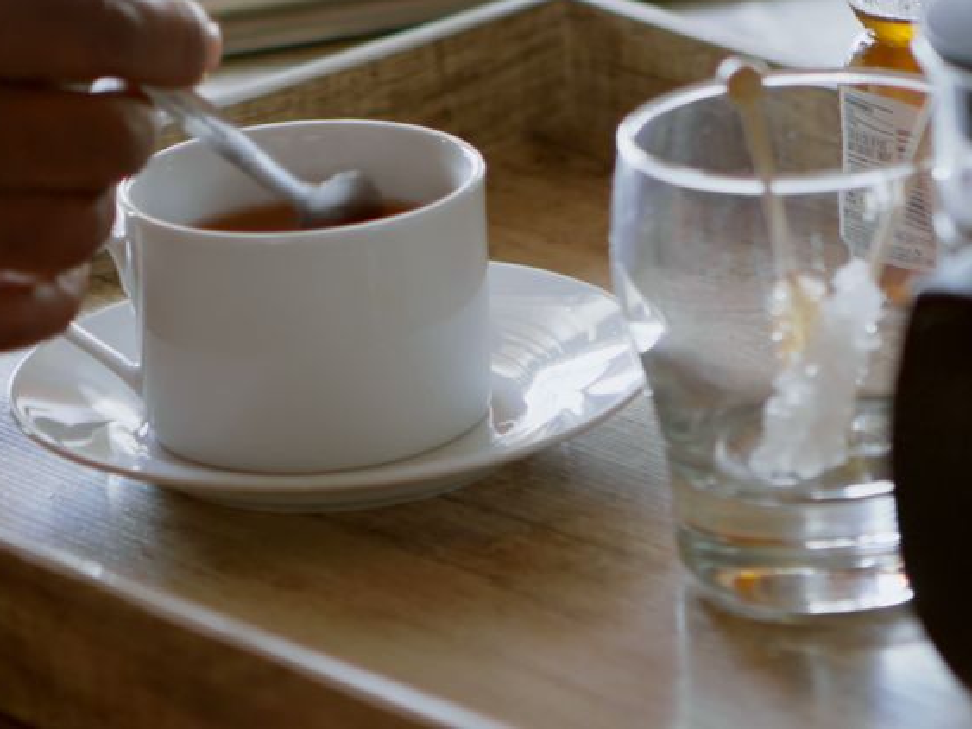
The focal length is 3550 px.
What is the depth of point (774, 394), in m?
0.730
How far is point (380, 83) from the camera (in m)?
1.027
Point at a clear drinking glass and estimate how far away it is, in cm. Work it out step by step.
Pixel: (777, 327)
Edge pixels: (765, 76), (788, 614)
Size in pixels = sqrt((788 - 765)**2 + (614 - 76)**2) = 538 px
Physical size ~ 11.2 cm
Distance = focal length * physical size / size in pixels = 3550 * 11.2 / 538 = 73.9 cm
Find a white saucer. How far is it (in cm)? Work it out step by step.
Pixel: (525, 406)
Edge pixels: (33, 434), (637, 374)
Size in pixels = sqrt((637 - 33)**2 + (434 - 374)**2) = 607 px
Physical size ~ 14.5 cm
Distance = focal length * physical size / size in pixels = 3550 * 14.5 / 607 = 84.8 cm
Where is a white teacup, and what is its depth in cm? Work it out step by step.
Pixel: (309, 304)
Edge pixels: (73, 341), (484, 275)
Size in pixels = sqrt((484 - 73)**2 + (341 - 275)**2) = 416 px
Physical size ~ 9.4 cm
Distance = focal length * physical size / size in pixels = 3550 * 9.4 / 416 = 80.2 cm
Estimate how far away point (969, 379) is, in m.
0.665
